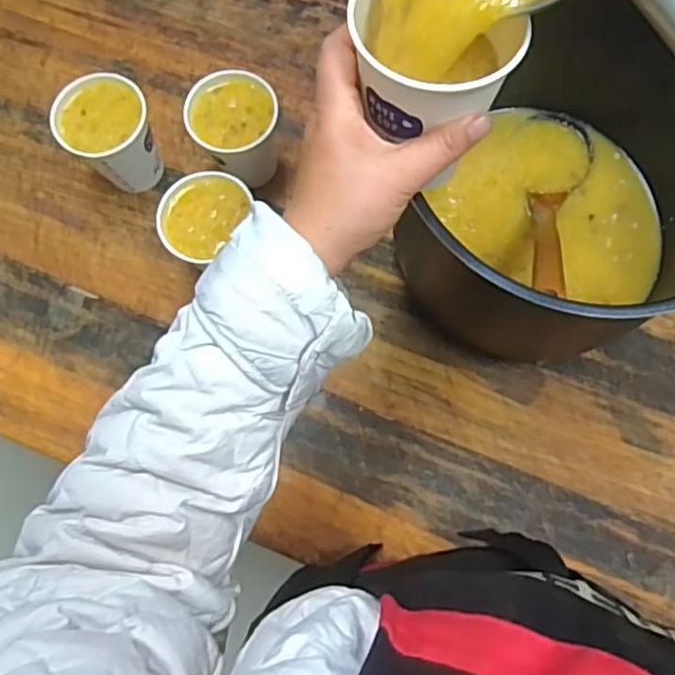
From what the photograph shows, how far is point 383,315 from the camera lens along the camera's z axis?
2.287 ft

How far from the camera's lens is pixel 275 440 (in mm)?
357

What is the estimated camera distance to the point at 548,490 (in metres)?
0.654

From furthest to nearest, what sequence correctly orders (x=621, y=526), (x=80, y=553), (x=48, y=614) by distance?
1. (x=621, y=526)
2. (x=80, y=553)
3. (x=48, y=614)

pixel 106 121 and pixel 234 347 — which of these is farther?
pixel 106 121

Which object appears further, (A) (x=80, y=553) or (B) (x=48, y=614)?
(A) (x=80, y=553)

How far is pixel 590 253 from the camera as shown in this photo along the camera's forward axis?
65.7 centimetres

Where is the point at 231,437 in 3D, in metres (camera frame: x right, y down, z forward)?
(-0.050, 0.047, 0.331)

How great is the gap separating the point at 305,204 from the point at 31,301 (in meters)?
0.499

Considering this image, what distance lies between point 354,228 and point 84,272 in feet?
1.616

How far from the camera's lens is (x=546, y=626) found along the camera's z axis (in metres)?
0.271

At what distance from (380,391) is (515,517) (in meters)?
0.179

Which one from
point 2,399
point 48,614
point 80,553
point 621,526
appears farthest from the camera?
point 2,399

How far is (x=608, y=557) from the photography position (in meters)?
0.639

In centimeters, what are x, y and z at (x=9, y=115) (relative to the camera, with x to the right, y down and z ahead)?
(-38.1, -26.2, 78.5)

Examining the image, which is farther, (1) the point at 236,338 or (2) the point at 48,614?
(1) the point at 236,338

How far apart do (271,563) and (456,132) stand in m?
0.472

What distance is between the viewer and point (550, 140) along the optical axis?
68.2cm

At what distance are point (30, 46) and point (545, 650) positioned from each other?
33.62 inches

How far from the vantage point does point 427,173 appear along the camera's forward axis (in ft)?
1.070

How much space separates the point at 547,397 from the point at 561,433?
38 millimetres

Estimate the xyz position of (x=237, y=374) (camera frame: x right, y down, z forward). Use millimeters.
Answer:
(-46, 16, 325)

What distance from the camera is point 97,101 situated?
661 mm
